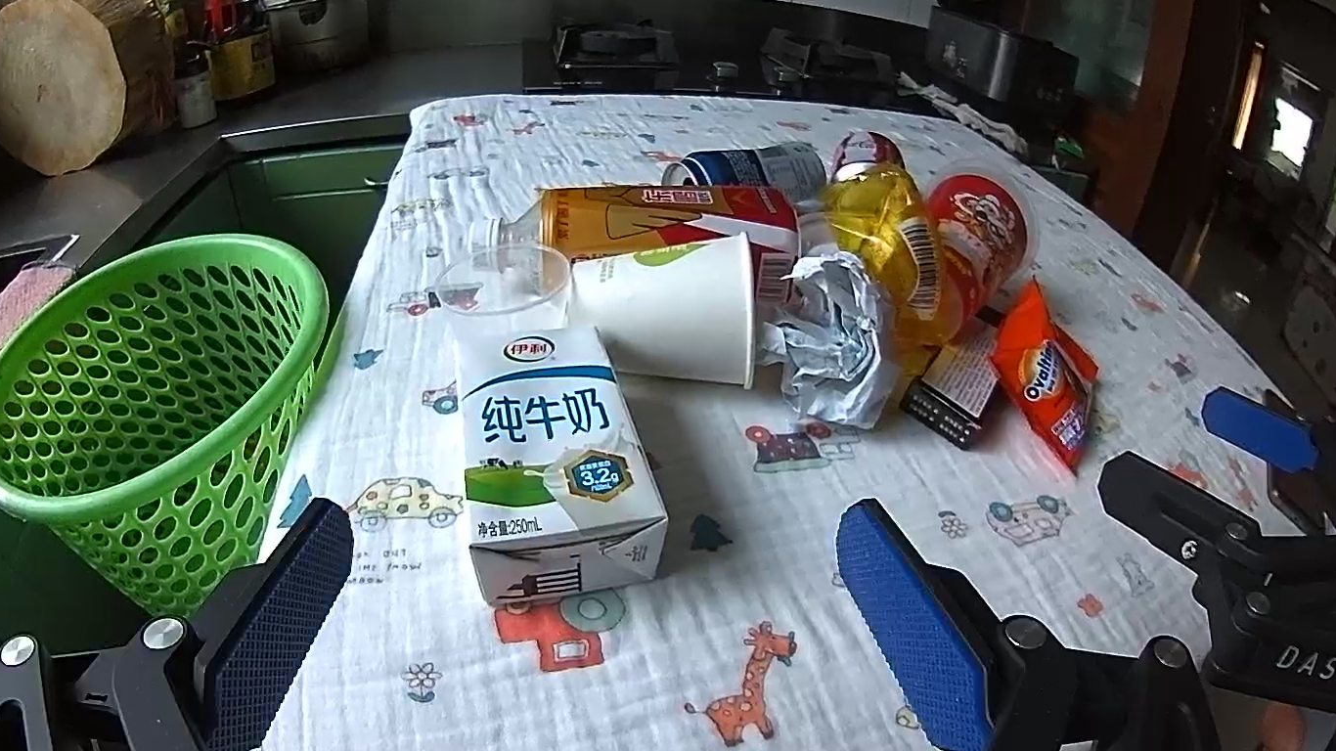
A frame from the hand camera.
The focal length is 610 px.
**Question:** In this image, is the paper cup located at (674, 314) narrower than 30 mm?
**Answer:** No.

**Question:** Please work out how wide the milk carton is. Give it in mm. Roughly is fine.
**Answer:** About 60 mm.

**Question:** how long the paper cup located at (674, 314) in real life
Give it in mm. Roughly is fine.
**Answer:** About 81 mm.

**Question:** I'd like the distance from the camera to the milk carton. Give it in mm. Roughly is fine.
**Answer:** About 183 mm.

**Question:** Depth check: which is nearer the camera, the paper cup located at (674, 314) or the green basket?
**Answer:** The paper cup.

